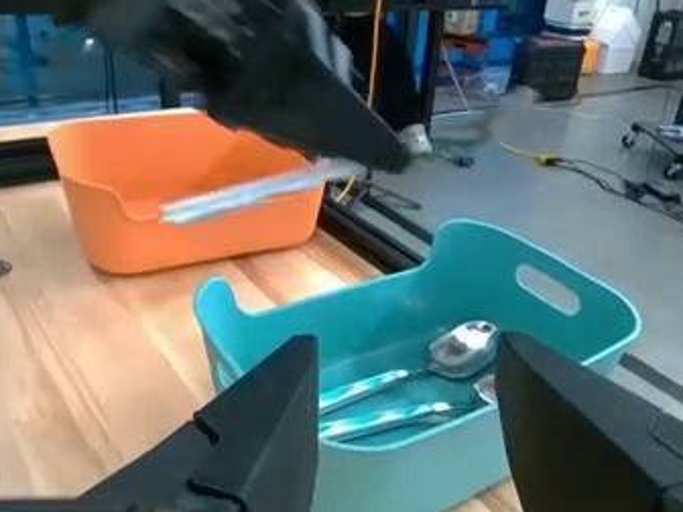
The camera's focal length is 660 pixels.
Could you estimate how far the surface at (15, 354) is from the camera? Roughly 40 cm from the viewpoint.
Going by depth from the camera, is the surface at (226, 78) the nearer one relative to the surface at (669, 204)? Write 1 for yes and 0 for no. 1
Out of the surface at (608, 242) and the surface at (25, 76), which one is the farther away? the surface at (25, 76)
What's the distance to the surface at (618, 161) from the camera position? I'd estimate 349 cm.
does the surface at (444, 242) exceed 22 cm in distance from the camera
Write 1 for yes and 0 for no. 1
